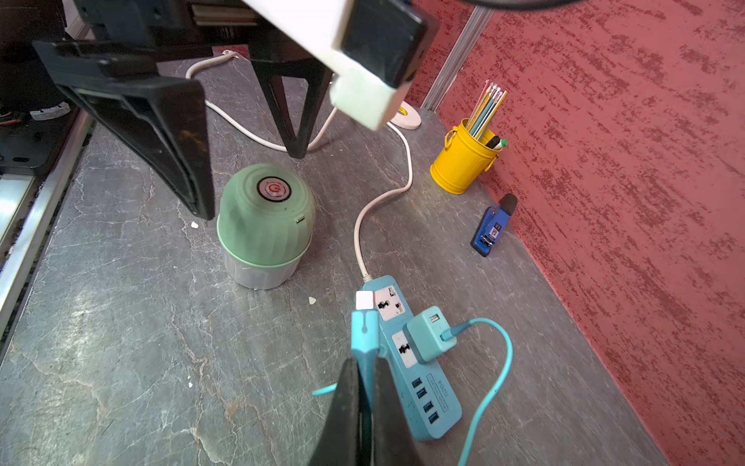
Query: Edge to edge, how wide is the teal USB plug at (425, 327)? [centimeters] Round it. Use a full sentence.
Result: From the image, the width of the teal USB plug at (425, 327) is estimated at 5 cm.
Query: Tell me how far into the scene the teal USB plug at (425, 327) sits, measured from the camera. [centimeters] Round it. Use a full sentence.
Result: Looking through the camera, the teal USB plug at (425, 327) is about 26 cm away.
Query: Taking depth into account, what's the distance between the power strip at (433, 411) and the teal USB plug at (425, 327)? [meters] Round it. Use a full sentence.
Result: The actual distance between the power strip at (433, 411) and the teal USB plug at (425, 327) is close to 0.08 m.
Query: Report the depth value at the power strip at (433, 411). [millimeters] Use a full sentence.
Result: The power strip at (433, 411) is at a depth of 259 mm.
